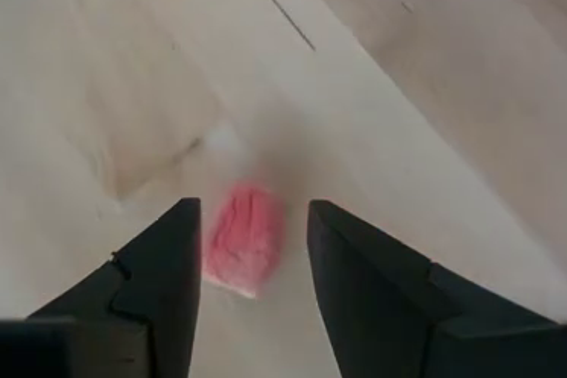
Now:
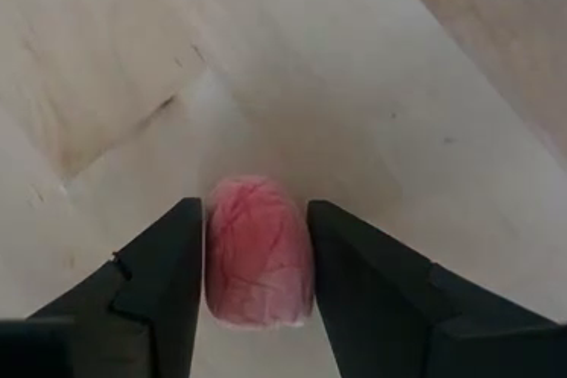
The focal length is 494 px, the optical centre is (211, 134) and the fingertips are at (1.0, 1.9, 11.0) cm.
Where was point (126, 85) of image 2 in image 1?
[164, 131]
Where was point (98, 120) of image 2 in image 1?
[142, 156]
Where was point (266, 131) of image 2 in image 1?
[268, 165]
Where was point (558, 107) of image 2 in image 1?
[484, 147]
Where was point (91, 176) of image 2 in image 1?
[139, 199]
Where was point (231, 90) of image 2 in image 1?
[241, 135]
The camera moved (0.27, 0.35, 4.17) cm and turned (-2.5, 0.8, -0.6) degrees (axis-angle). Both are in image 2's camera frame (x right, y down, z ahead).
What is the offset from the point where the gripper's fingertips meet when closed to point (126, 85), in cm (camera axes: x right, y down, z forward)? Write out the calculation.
Match in image 1: (164, 131)
Lens distortion: small
With the camera's turn undone = (164, 131) rotated by (2.5, -0.8, 0.6) degrees = (157, 109)
Shift in x = 157 - 126 = 31 px
Pixels from centre = 157 - 211 = -54 px
Depth = (focal length × move right - pixels from centre × move ahead) / shift = (494 × 0.27 - (-54) × 4.17) / 31 = (133.38 - (-225.18)) / 31 = 358.56 / 31 = 11.6 cm
Right of the camera = (x - centre x) × depth / focal length = (126 - 211) × 11.6 / 494 = -2.0 cm
Down from the camera = (y - centre y) × depth / focal length = (85 - 134) × 11.6 / 494 = -1.2 cm
Offset = (right, down, depth) - fingertips = (-2.0, -1.2, 11.6) - (1.0, 1.9, 11.0) = (-3.0, -3.1, 0.6) cm
Between the fingers? no
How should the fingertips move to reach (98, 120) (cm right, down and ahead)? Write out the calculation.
Match in image 1: (142, 156)
Lens distortion: small
With the camera's turn undone = (142, 156) rotated by (2.5, -0.8, 0.6) degrees = (135, 134)
Shift in x = 135 - 98 = 37 px
Pixels from centre = 135 - 211 = -76 px
Depth = (focal length × move right - pixels from centre × move ahead) / shift = (494 × 0.27 - (-76) × 4.17) / 37 = (133.38 - (-316.92)) / 37 = 450.3 / 37 = 12.2 cm
Right of the camera = (x - centre x) × depth / focal length = (98 - 211) × 12.2 / 494 = -2.8 cm
Down from the camera = (y - centre y) × depth / focal length = (120 - 134) × 12.2 / 494 = -0.3 cm
Offset = (right, down, depth) - fingertips = (-2.8, -0.3, 12.2) - (1.0, 1.9, 11.0) = (-3.8, -2.2, 1.2) cm
Between the fingers? no
